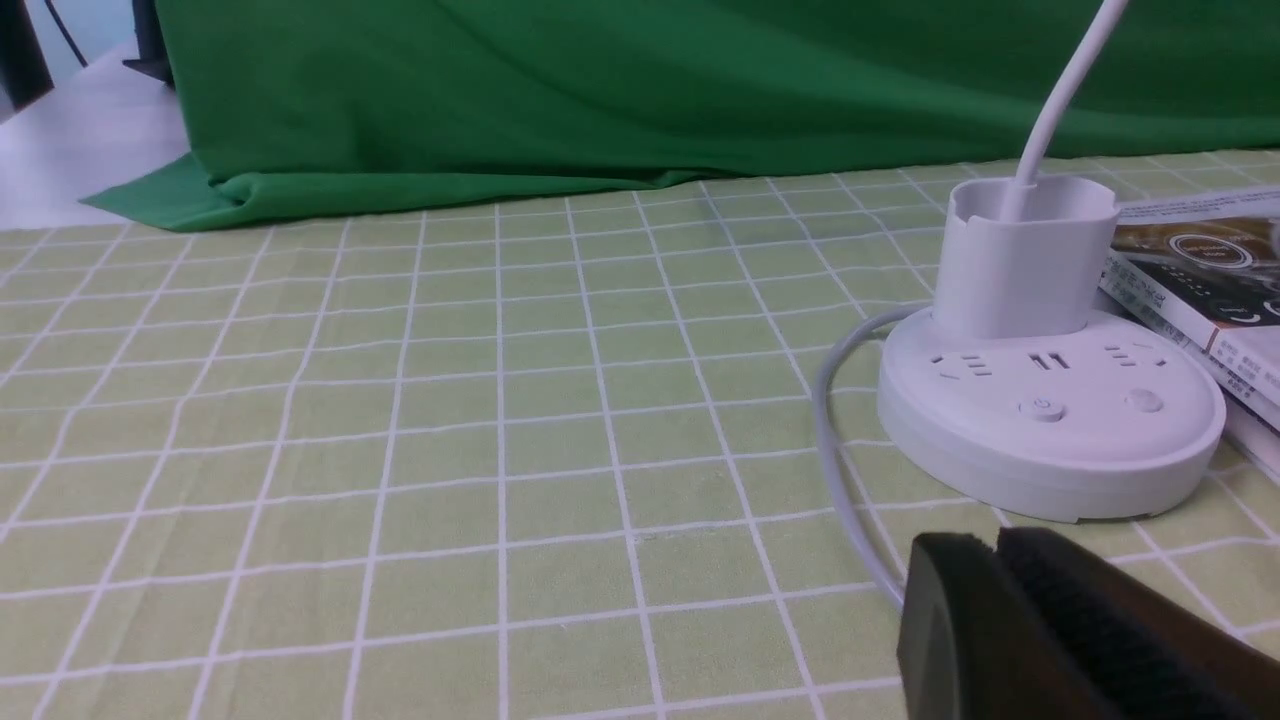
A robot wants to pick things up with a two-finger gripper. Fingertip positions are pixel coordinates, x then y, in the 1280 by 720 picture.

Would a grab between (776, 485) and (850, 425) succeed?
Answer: No

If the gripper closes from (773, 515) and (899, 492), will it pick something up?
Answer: Yes

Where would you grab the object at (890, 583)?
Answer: [[797, 494], [869, 491]]

